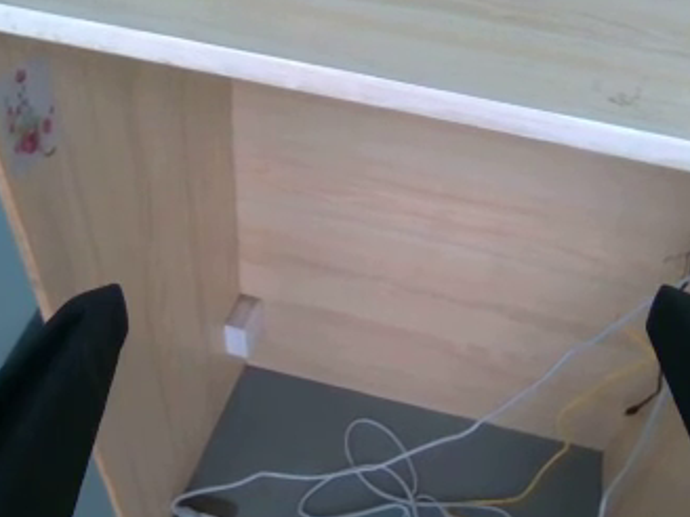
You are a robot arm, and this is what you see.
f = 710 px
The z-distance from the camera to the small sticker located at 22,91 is 53.7 cm.
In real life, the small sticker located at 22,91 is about 7.2 cm long.
